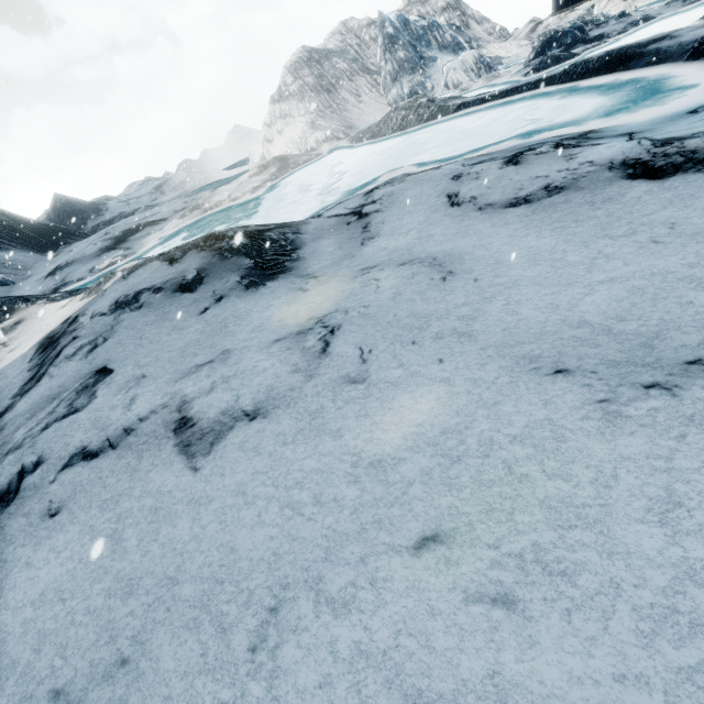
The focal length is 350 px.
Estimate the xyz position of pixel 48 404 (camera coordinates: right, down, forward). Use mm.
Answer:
(-3642, 628, 4230)

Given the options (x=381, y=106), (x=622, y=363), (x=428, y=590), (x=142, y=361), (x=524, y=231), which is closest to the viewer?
(x=428, y=590)

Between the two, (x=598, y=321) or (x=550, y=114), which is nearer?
(x=598, y=321)

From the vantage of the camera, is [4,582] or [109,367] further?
[109,367]

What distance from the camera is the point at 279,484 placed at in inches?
94.2

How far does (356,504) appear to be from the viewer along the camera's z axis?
81.5 inches

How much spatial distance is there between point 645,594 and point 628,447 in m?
0.69

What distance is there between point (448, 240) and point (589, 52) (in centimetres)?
1593

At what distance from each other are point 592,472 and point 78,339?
6784 millimetres

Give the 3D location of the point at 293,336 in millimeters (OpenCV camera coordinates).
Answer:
(-627, -170, 3748)

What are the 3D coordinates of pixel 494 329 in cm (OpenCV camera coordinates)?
(117, -19, 289)

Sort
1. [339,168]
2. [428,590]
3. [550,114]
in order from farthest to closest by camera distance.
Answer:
[339,168] > [550,114] > [428,590]

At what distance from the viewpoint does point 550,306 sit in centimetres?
290

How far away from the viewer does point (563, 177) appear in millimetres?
4438

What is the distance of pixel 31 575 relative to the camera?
2570 millimetres

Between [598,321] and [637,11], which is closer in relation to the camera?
[598,321]

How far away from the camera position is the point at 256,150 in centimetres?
2678

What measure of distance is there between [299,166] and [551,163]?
49.1ft

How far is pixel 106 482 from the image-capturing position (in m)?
3.03

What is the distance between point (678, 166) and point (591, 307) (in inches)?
93.8

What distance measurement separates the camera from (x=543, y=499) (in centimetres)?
172

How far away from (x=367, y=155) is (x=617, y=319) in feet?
47.2

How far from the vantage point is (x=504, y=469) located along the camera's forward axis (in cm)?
192
